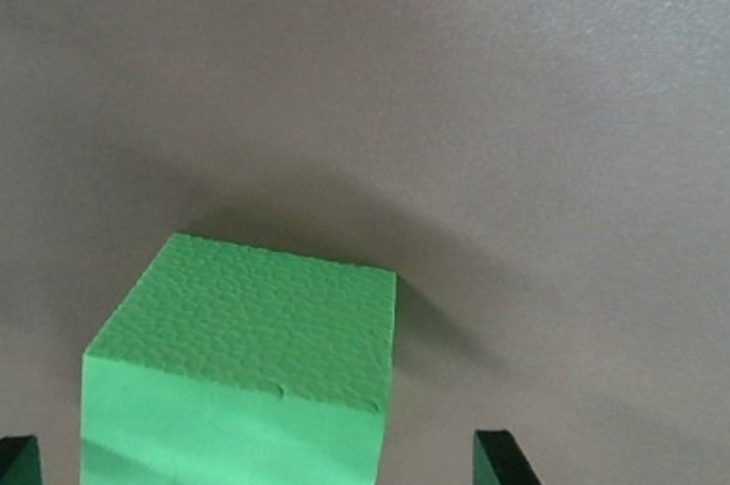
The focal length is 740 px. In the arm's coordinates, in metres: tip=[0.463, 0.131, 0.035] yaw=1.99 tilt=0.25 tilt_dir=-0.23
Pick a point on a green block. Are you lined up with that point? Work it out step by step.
Green block: pixel (241, 451)
Going straight down, the gripper lands at: (257, 446)
Offset right in the picture: about 0.002 m
Offset up in the picture: about 0.014 m
Picture right, in the arm's axes = (cos(yaw), sin(yaw)) = (cos(1.99), sin(1.99)) = (-0.407, 0.913)
Picture up, in the arm's axes = (-sin(yaw), cos(yaw)) = (-0.913, -0.407)
Move = offset right * picture right + offset up * picture up = 0.002 * (-0.407, 0.913) + 0.014 * (-0.913, -0.407) = (-0.014, -0.004) m
Goal = tip + move = (0.463, 0.131) + (-0.014, -0.004) = (0.449, 0.127) m
Distance to move = sqrt((-0.014)^2 + (-0.004)^2) = 0.015 m
Lined up (within 0.02 m)? 0.015 < 0.02, so yes
